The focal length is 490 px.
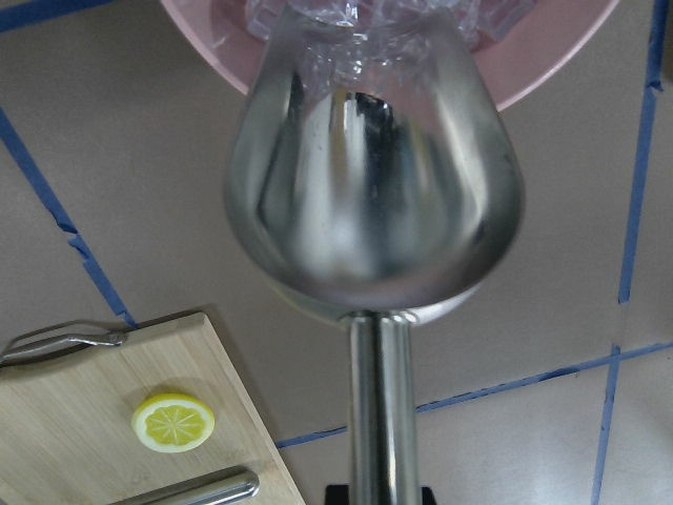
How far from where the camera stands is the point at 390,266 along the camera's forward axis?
5.07 inches

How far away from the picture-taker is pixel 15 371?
369 mm

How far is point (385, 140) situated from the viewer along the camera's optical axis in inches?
5.42

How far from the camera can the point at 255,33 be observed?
0.703ft

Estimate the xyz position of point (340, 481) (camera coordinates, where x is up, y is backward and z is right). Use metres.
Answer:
(-0.244, -0.516, 0.002)

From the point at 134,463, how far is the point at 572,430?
44.6 centimetres

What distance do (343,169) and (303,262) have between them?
2.8 centimetres

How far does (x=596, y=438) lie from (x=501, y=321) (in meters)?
0.240

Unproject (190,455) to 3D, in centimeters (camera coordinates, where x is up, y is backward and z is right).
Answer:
(-18.4, -43.8, -13.3)

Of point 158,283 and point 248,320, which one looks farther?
point 248,320

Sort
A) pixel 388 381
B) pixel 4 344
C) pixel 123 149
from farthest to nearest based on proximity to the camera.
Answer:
1. pixel 4 344
2. pixel 123 149
3. pixel 388 381

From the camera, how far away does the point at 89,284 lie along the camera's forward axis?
345mm

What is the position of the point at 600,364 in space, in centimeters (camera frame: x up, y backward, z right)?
(-11.0, -47.1, 25.5)

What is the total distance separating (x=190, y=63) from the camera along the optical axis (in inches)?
10.85

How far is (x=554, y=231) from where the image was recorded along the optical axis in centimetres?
37.5

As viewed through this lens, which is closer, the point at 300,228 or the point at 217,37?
the point at 300,228

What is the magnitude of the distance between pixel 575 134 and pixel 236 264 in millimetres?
254

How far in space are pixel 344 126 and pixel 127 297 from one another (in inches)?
10.88

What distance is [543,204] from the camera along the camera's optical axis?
14.16 inches

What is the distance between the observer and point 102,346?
1.206 ft

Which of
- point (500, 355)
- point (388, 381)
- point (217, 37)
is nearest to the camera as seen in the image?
point (388, 381)

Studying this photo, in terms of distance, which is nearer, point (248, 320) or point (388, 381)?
point (388, 381)

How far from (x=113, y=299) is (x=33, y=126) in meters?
0.131
